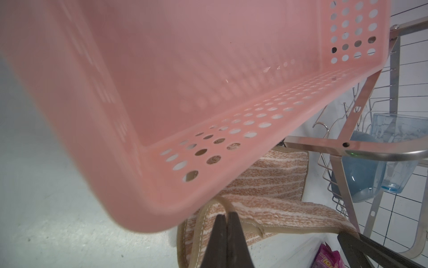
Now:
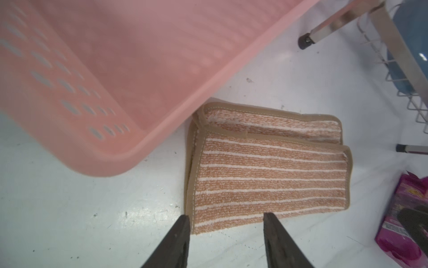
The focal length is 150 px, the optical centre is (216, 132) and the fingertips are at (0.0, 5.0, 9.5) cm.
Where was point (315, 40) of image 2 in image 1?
[287, 146]
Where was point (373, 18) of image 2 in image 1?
[331, 157]
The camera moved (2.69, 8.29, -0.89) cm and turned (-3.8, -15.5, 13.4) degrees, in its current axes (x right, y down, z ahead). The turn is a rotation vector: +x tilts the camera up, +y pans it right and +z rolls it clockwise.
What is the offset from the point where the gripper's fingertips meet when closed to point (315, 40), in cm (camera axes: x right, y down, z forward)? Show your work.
Match in image 1: (287, 146)
Lens distortion: small, but non-square pixels can throw off triangulation
Depth ~ 18.6 cm
Right of the camera ~ 12.4 cm
Down from the camera ~ -10.8 cm
From the fingertips = (right, down, depth) - fingertips = (12.4, -10.8, 18.6) - (0.0, 5.0, 9.5) = (12.4, -15.8, 9.1) cm
Between the fingers? no
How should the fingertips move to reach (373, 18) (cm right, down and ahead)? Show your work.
Match in image 1: (331, 157)
Lens distortion: small, but non-square pixels can throw off triangulation
Depth ~ 14.1 cm
Right of the camera ~ 14.9 cm
Down from the camera ~ -10.1 cm
From the fingertips = (right, down, depth) - fingertips = (14.9, -10.1, 14.1) - (0.0, 5.0, 9.5) = (14.9, -15.1, 4.6) cm
Between the fingers? no
